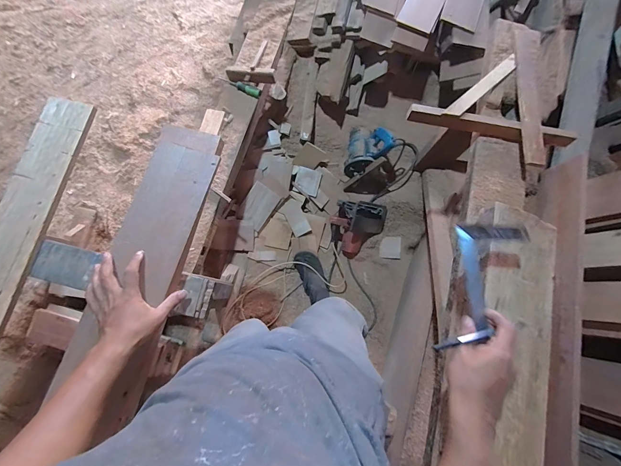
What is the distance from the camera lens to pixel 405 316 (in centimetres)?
117.3

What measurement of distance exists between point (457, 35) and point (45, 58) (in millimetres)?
1854

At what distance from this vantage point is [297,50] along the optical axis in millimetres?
1265

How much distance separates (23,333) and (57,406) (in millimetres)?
1187

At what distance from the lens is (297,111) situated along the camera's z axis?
133.1cm

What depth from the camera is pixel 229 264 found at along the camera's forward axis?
51.90 inches

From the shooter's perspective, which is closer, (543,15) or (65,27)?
(543,15)

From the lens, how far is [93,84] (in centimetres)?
147.1

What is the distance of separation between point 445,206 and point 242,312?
3.014ft

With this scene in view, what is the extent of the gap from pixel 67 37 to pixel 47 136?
1.301 m

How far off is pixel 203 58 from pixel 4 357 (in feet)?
5.135

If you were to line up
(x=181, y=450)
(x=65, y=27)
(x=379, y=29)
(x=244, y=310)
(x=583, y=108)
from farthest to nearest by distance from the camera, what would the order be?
(x=65, y=27)
(x=244, y=310)
(x=379, y=29)
(x=583, y=108)
(x=181, y=450)

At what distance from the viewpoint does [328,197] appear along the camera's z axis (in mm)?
1426

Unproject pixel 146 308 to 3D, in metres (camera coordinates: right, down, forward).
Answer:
(-0.281, 0.129, 0.518)

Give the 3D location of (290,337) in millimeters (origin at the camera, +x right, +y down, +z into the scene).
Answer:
(-34, 179, 523)

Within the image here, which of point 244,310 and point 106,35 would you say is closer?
point 244,310

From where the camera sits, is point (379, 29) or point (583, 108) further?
point (379, 29)

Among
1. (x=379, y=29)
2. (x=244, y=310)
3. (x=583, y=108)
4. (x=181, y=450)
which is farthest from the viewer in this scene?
(x=244, y=310)

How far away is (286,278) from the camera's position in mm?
1361

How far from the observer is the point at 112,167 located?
1.426 m

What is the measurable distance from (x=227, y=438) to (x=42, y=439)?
274 millimetres

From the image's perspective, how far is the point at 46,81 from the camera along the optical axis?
146.5 cm

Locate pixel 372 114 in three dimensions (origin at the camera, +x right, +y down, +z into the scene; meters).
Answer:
(0.285, -0.547, 1.402)
